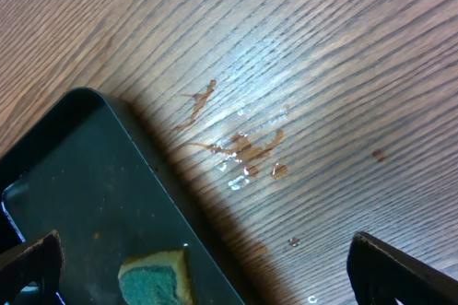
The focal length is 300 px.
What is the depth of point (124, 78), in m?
0.244
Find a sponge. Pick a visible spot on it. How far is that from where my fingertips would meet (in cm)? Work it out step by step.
Where the fingertips would meet: pixel (203, 247), depth ~ 9.5 cm
Sponge: pixel (156, 277), depth ~ 22.4 cm
Ahead = object depth - fingertip depth = 22.4 - 9.5 = 12.9 cm
Right of the fingertips ~ -3.6 cm
Down from the fingertips ~ 7.1 cm
Total distance = sqrt(ahead**2 + right**2 + down**2) = sqrt(12.9**2 + (-3.6)**2 + 7.1**2) = 15.2 cm
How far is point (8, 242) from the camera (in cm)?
27.4
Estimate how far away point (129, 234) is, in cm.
25.4
